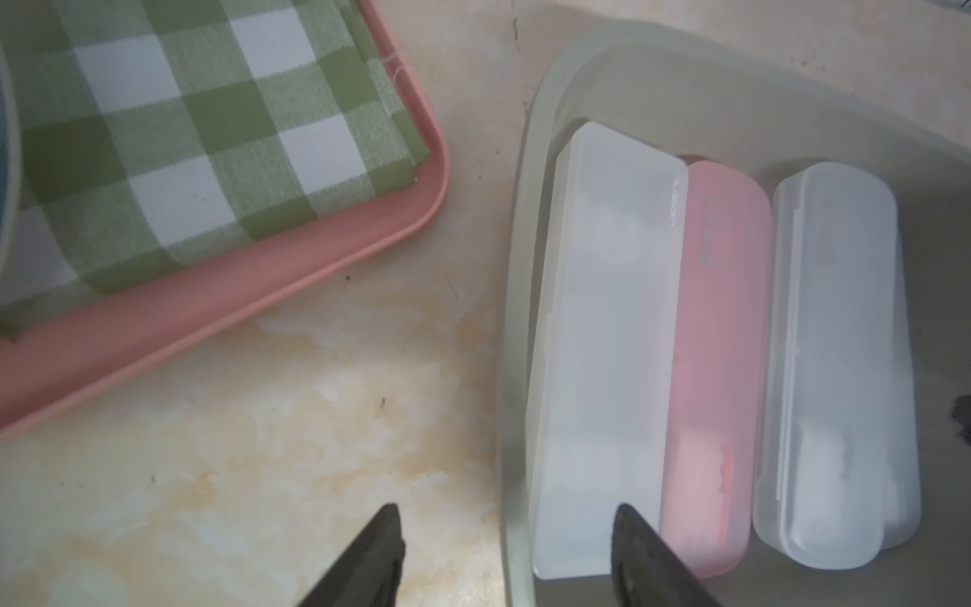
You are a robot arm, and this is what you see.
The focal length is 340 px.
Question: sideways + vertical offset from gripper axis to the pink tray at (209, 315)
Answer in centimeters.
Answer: 11.2 cm left, 2.9 cm up

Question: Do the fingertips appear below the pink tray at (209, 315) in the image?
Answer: yes

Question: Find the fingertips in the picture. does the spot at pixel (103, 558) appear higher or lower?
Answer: lower

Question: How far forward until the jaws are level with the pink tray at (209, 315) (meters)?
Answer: 0.057 m

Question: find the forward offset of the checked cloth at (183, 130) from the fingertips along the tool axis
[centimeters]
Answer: 7.3 cm

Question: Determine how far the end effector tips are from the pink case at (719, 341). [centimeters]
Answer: 15.7 cm

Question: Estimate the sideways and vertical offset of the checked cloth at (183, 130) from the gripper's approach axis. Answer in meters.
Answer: 0.111 m left, 0.089 m up

